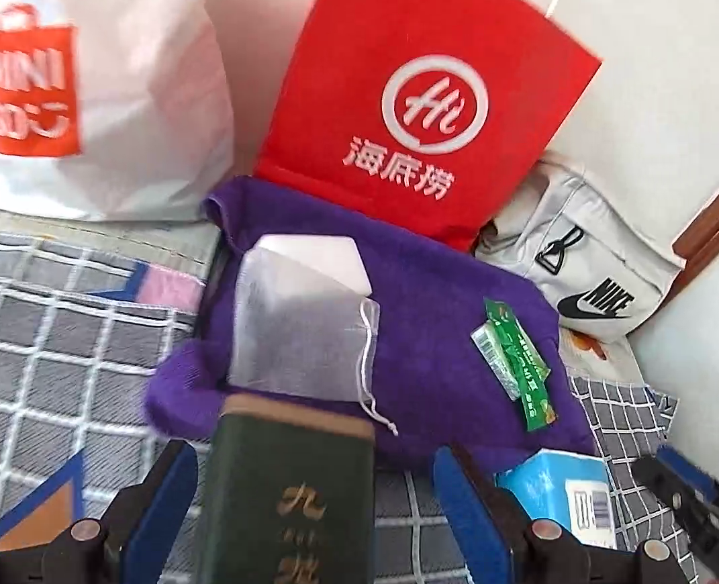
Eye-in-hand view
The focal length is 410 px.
distance from camera to the surface at column 440, row 298 = 15.5 inches.
the surface at column 166, row 467 / the surface at column 108, row 386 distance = 6.3 inches.
range the surface at column 74, row 133 to the surface at column 440, row 298 = 13.1 inches.
measured distance the surface at column 422, row 517 to the surface at column 7, row 336 = 11.9 inches.
viewer distance to the surface at column 251, row 299 = 9.8 inches.
the surface at column 7, row 336 camera range = 7.5 inches.
foreground pick, the surface at column 74, row 133 vs the surface at column 422, row 517 = The surface at column 74, row 133.
the surface at column 166, row 467 distance from lens = 3.4 inches.
